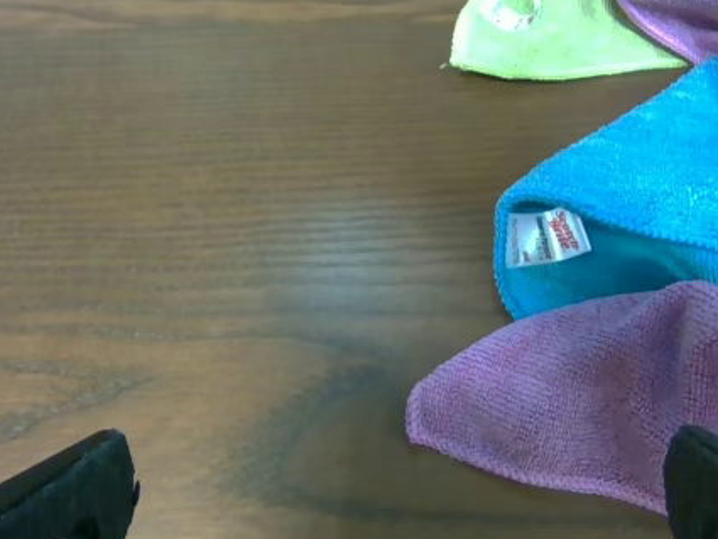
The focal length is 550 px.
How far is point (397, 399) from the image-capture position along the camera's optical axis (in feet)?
0.615

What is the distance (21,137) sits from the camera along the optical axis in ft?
0.798

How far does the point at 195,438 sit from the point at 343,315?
65 mm

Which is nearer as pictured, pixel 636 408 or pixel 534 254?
pixel 636 408

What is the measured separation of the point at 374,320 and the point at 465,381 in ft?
0.140

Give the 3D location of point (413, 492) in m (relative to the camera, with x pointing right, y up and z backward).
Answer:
(0.018, -0.071, -0.174)

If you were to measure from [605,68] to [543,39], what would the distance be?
3.6 centimetres

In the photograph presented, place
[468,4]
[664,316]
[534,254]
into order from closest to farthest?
[664,316] < [534,254] < [468,4]

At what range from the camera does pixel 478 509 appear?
171 mm

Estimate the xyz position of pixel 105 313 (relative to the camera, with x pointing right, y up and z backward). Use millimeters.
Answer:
(-92, -16, -204)

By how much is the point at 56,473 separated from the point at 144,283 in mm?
136

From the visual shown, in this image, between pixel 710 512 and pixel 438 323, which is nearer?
pixel 710 512

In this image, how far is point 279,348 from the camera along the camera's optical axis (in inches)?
7.75

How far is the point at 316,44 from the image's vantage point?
10.60 inches

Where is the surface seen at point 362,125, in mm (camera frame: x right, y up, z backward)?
(2, 64, -245)

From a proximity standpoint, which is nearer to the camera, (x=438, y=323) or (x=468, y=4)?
(x=438, y=323)

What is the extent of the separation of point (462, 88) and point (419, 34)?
0.135 ft

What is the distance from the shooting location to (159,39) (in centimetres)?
27.2

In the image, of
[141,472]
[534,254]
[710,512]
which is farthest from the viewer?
[534,254]

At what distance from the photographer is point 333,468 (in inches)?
6.99

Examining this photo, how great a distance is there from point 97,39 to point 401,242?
18.4 centimetres

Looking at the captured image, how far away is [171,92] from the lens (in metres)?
0.255

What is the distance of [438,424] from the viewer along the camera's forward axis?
176 millimetres
